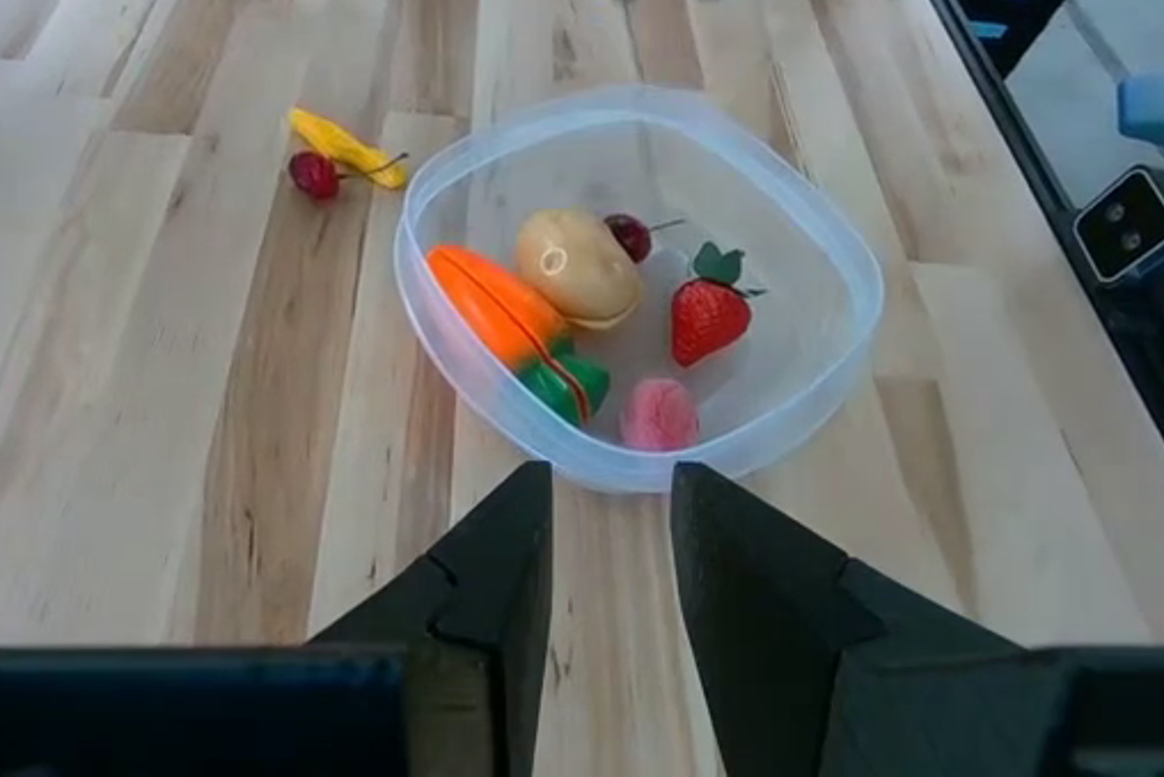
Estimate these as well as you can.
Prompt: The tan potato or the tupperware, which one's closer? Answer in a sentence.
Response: Between the tupperware and the tan potato, the one closer to the camera is the tan potato.

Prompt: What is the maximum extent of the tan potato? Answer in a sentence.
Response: Based on the photo, the length of the tan potato is estimated at 2.3 in.

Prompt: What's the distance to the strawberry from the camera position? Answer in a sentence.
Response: In this image, the depth of the strawberry is roughly 11.5 in.

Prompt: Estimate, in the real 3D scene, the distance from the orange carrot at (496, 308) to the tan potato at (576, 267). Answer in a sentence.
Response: The Euclidean distance from the orange carrot to the tan potato measures 1.4 in.

